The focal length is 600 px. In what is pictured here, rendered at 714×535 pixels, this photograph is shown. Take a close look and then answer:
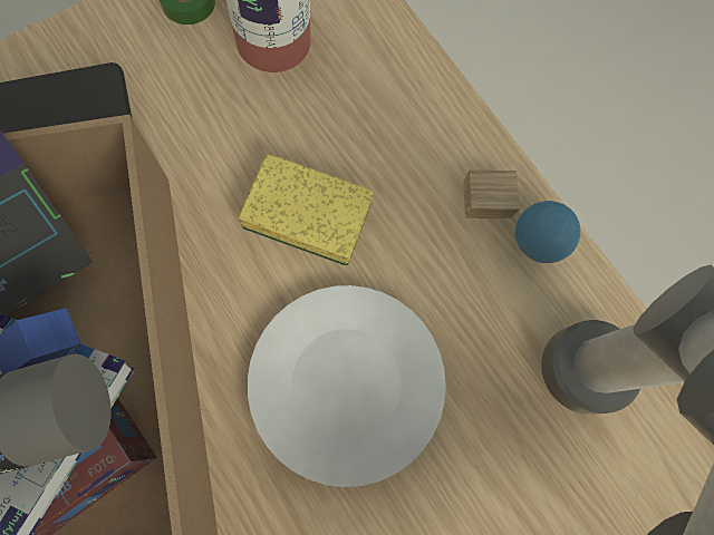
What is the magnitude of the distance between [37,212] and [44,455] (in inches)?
7.57

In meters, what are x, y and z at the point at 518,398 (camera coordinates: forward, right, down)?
(0.527, 0.143, 0.116)

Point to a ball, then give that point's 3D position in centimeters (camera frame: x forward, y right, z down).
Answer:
(548,232), at (51.3, 16.5, -3.0)

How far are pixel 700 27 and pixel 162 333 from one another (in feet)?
5.734

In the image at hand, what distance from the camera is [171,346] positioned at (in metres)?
0.441

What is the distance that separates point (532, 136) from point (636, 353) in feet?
3.887

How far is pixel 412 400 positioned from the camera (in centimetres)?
51.1

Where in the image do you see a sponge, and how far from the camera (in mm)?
[306,208], 531 mm

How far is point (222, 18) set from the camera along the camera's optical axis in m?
0.612

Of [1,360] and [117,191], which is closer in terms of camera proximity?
[1,360]

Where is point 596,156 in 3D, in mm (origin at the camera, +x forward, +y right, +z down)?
(1490, 599, -278)

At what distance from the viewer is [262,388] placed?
0.502m

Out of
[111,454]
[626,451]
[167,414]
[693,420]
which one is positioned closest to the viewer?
[693,420]

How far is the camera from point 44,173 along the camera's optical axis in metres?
0.491

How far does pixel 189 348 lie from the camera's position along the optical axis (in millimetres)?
508

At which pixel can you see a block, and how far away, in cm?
[37,340], 38.7 cm

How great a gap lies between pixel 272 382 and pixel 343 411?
6.5 centimetres

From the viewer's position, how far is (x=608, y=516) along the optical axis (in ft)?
1.655

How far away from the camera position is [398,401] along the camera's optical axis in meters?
0.515

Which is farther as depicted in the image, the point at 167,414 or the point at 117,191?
the point at 117,191
